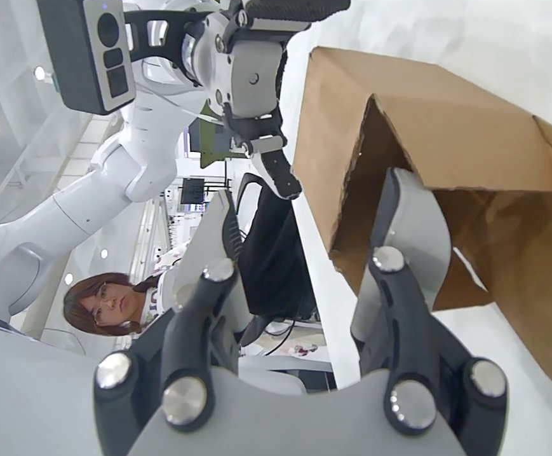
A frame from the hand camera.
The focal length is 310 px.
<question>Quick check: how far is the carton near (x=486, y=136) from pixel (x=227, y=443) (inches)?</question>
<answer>5 in.</answer>
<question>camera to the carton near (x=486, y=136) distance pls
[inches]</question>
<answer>4 in.</answer>
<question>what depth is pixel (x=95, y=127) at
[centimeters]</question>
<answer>624 cm.</answer>
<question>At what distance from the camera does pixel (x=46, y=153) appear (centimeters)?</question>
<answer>573 cm.</answer>
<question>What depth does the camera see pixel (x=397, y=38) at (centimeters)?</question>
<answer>20 cm.</answer>
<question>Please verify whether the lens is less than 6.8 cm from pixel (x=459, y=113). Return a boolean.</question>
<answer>False</answer>
